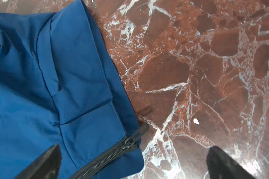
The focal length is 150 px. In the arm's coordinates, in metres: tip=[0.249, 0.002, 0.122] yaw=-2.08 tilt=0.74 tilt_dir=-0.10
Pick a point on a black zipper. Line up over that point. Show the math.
Black zipper: pixel (100, 165)
Spot straight below the gripper: (160, 124)
Error right in the picture ≈ -0.071 m
Error up in the picture ≈ -0.044 m
Picture right, in the arm's axes = (cos(yaw), sin(yaw)) = (cos(-2.08), sin(-2.08)) = (-0.487, -0.873)
Picture up, in the arm's axes = (-sin(yaw), cos(yaw)) = (0.873, -0.487)
Move = error right × picture right + error up × picture up = -0.071 × (-0.487, -0.873) + (-0.044) × (0.873, -0.487) = (-0.004, 0.083) m
Target = tip + move = (0.249, 0.002) + (-0.004, 0.083) = (0.245, 0.085) m
Length of the move = √((-0.004)² + 0.083²) = 0.083 m
Lined up already (within 0.02 m)? 0.083 ≥ 0.02, so no
